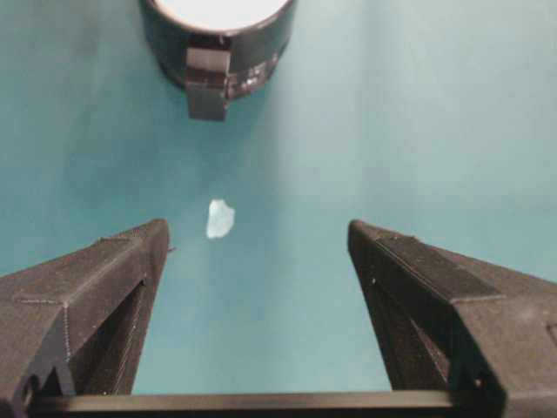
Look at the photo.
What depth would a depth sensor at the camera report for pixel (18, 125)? approximately 25.7 centimeters
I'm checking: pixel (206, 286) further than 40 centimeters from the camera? no
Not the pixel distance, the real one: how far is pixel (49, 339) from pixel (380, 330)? approximately 8.4 centimeters
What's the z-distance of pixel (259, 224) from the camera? approximately 25.3 centimeters
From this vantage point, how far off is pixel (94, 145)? approximately 25.7 centimeters
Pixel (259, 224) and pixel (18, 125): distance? approximately 12.1 centimeters
